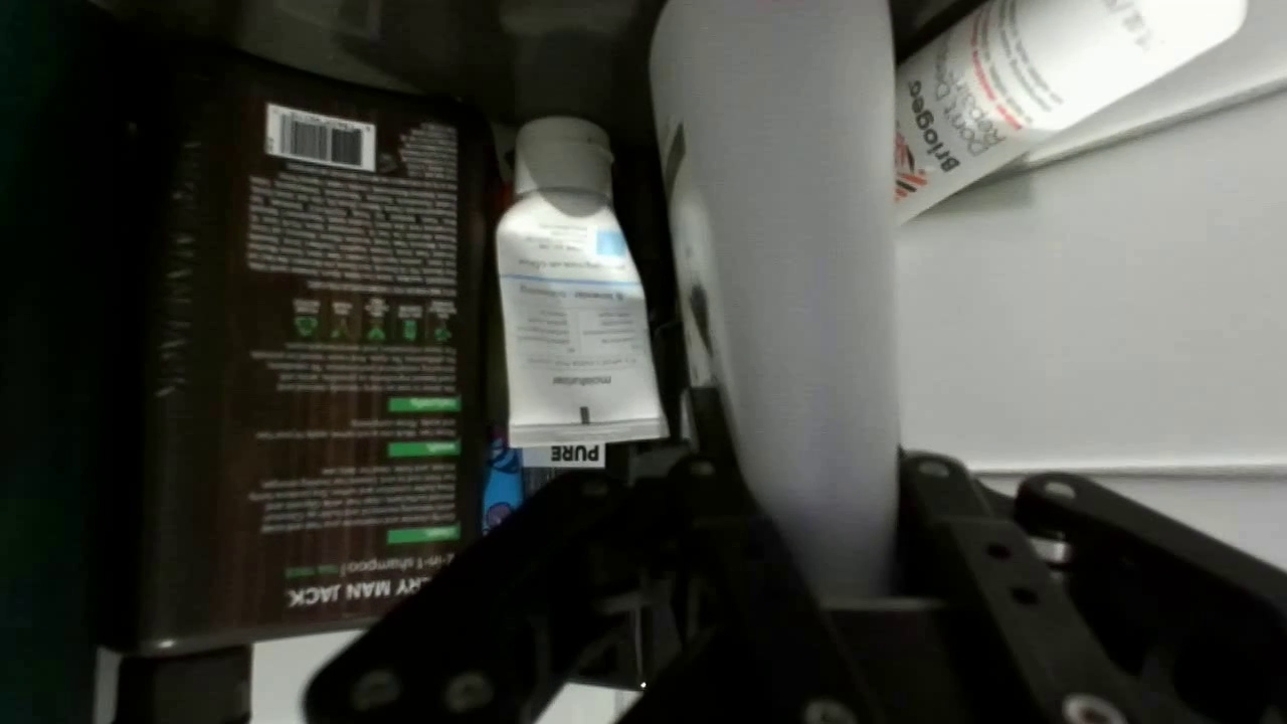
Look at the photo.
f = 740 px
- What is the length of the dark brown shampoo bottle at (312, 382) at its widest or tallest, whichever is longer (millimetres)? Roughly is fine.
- 133 mm
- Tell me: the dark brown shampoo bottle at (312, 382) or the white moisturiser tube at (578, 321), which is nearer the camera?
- the dark brown shampoo bottle
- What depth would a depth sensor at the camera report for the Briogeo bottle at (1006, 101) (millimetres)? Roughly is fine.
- 152 mm
